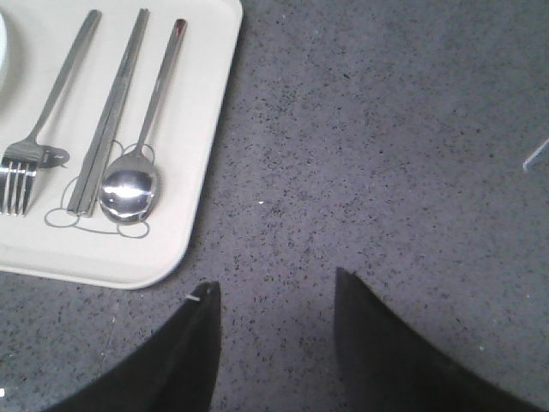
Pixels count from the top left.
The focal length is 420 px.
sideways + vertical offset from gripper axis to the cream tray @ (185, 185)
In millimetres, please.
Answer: left by 64 millimetres; down by 25 millimetres
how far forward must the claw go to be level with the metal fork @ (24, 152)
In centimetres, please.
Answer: 18.5 centimetres
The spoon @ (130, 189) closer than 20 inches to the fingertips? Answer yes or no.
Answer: yes
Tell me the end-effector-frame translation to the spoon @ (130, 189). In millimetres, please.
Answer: left by 99 millimetres; down by 25 millimetres; forward by 171 millimetres
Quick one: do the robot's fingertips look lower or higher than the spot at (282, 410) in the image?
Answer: higher
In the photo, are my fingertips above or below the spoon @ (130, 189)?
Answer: below
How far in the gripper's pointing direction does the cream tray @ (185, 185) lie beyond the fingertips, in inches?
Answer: 7.1 inches
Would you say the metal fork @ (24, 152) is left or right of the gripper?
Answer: left
